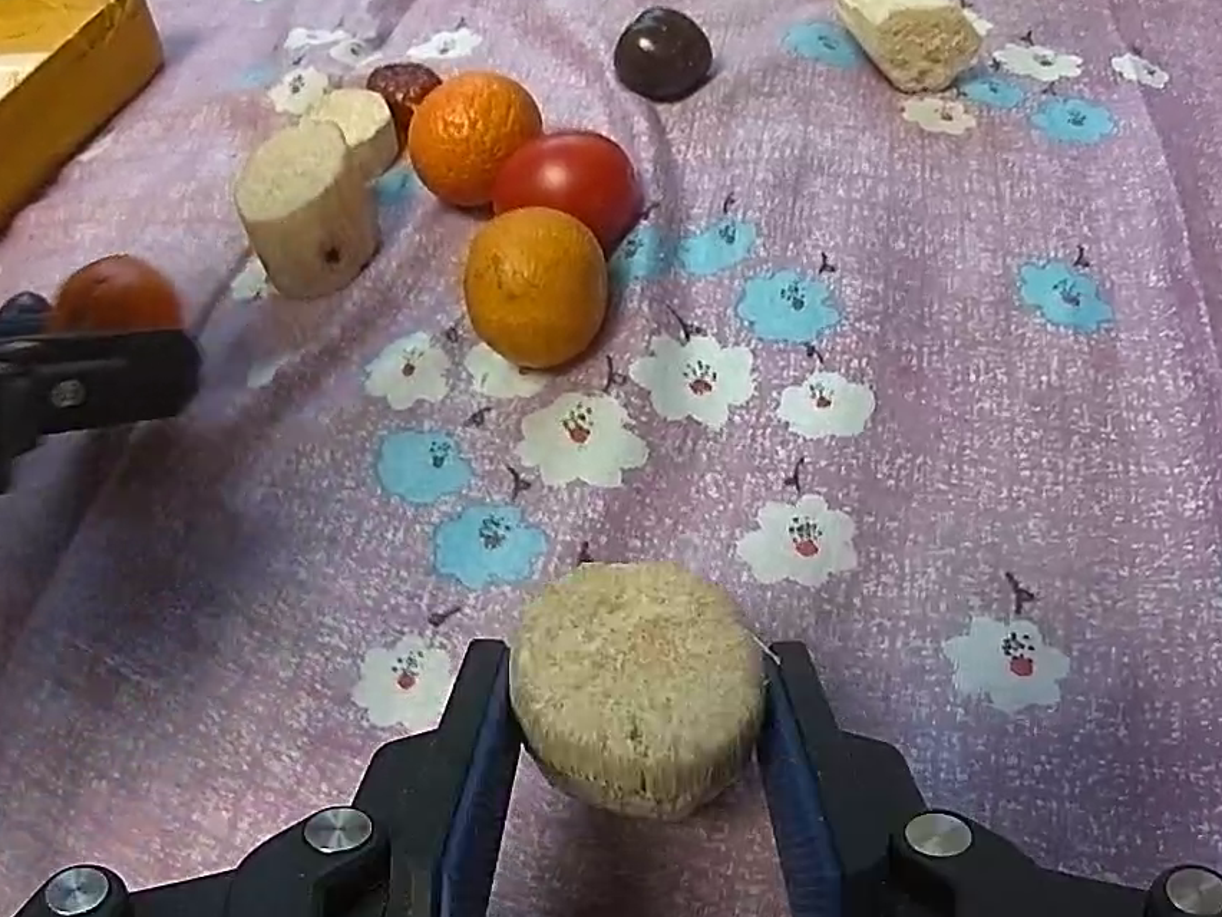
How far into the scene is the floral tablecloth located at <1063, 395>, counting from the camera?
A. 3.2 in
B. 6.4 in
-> B. 6.4 in
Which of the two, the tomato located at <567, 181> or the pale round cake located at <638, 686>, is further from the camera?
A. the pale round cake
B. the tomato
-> B. the tomato
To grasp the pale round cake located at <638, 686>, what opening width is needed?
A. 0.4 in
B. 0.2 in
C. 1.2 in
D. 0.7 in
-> C. 1.2 in
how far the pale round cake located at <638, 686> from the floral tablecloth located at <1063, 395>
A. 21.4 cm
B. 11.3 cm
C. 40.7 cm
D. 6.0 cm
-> B. 11.3 cm
